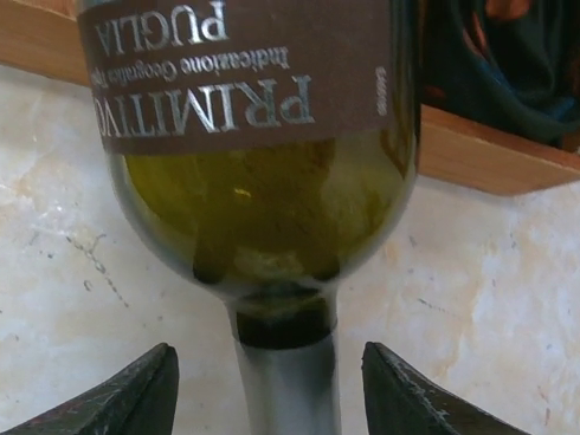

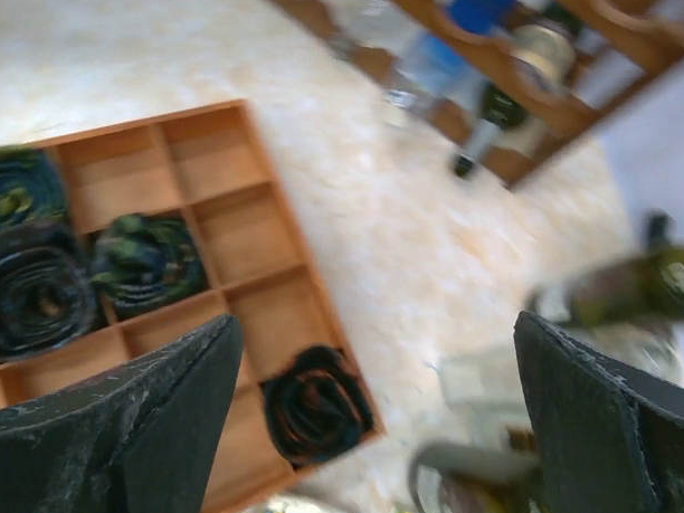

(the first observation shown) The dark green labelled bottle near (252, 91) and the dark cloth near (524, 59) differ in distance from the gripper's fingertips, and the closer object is the dark green labelled bottle.
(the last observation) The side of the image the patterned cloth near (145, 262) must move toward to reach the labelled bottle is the right.
